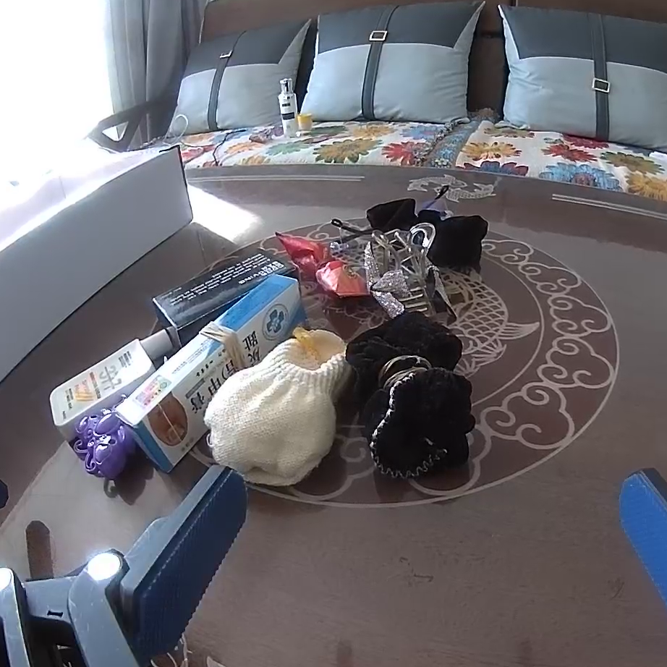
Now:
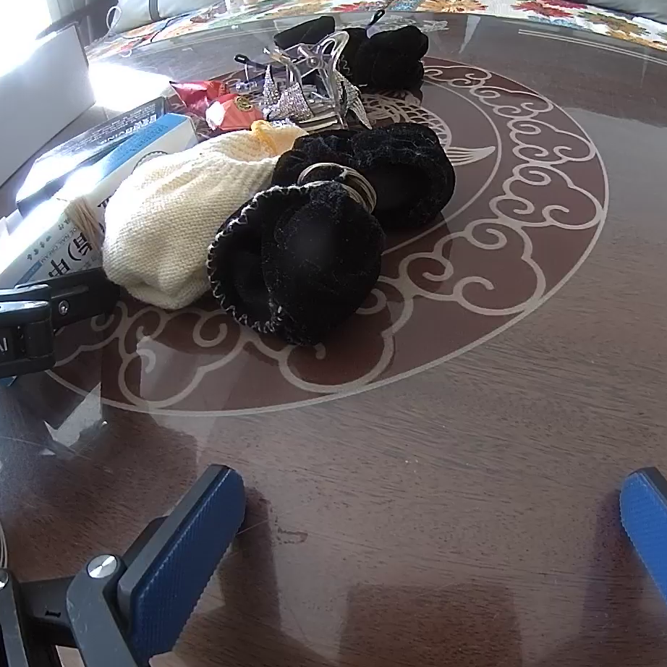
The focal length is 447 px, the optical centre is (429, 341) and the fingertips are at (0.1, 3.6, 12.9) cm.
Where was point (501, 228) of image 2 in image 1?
[545, 389]
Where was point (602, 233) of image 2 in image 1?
[612, 390]
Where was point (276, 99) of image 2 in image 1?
[380, 275]
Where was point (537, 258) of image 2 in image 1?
[569, 410]
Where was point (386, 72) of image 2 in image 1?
[457, 253]
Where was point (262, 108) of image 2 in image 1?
[367, 278]
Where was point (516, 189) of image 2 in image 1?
[555, 359]
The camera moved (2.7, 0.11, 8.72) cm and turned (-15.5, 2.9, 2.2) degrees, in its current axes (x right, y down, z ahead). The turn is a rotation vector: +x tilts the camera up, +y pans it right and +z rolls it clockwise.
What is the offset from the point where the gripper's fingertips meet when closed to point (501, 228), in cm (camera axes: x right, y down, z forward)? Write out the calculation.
Same point in image 1: (545, 389)
Lens distortion: too large to triangulate
Depth: about 17.6 cm
Right of the camera: about 2.9 cm
Down from the camera: about -4.6 cm
From the fingertips = (right, down, depth) - fingertips = (2.9, -4.6, 17.6) - (0.1, 3.6, 12.9) = (2.8, -8.2, 4.7) cm
If I closed now, would that point be between the fingertips? no
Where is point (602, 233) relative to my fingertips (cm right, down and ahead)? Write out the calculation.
Same point in image 1: (612, 390)
Lens distortion: too large to triangulate
Depth: about 17.6 cm
Right of the camera: about 7.3 cm
Down from the camera: about -4.6 cm
From the fingertips = (right, down, depth) - fingertips = (7.3, -4.6, 17.6) - (0.1, 3.6, 12.9) = (7.2, -8.2, 4.7) cm
If I closed now, would that point be between the fingertips? no
